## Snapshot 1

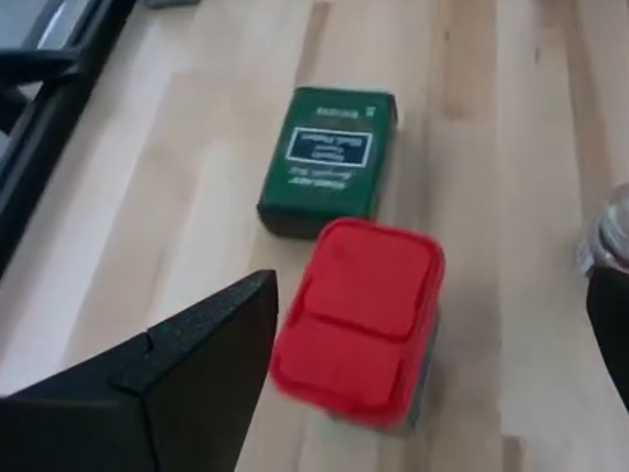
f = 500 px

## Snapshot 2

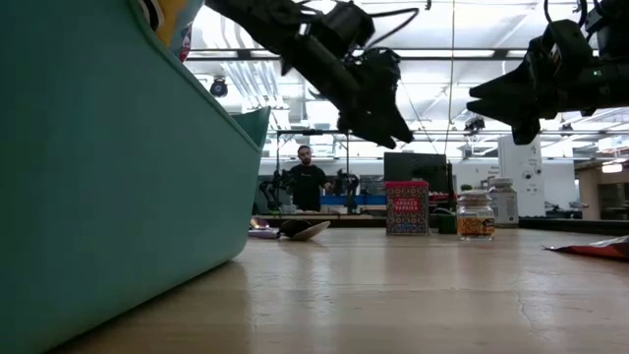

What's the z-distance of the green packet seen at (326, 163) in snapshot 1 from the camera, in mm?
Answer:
Approx. 254 millimeters.
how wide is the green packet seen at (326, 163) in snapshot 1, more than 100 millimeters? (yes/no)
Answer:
No.
